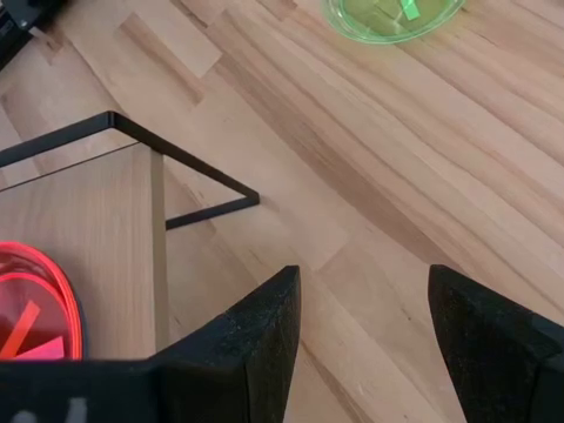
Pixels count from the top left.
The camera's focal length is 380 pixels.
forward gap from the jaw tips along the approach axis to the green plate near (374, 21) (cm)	35
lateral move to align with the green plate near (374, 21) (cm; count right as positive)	+3
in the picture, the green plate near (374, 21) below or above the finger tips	above
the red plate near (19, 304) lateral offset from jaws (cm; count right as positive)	-21
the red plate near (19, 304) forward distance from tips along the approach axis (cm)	10
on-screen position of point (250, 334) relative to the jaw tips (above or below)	below
